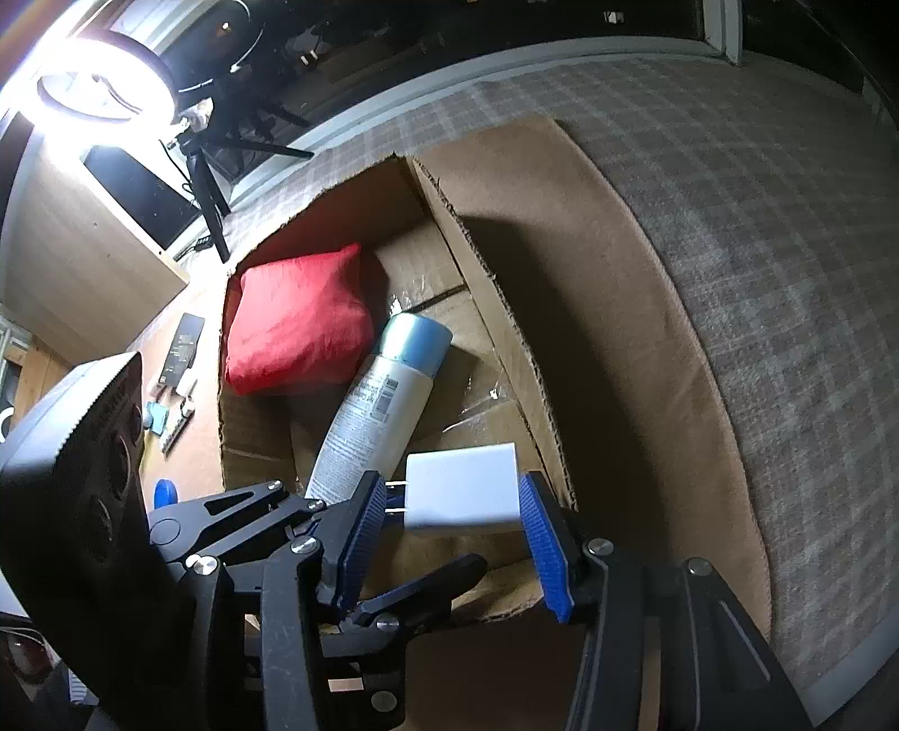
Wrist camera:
Which one would leave more free room on a small plate if set down on it, the red pouch or the blue round lid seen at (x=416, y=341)? Answer in JSON. -> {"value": "the blue round lid"}
Would placing the red pouch require less free space than placing the blue round lid? Answer in JSON. -> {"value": "no"}
In a left-to-right scan of the image, is the red pouch met before or after the midpoint? Answer in JSON. -> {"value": "before"}
Does the right side of the frame lie nearer to the red pouch than the left side does? Answer in JSON. -> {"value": "no"}
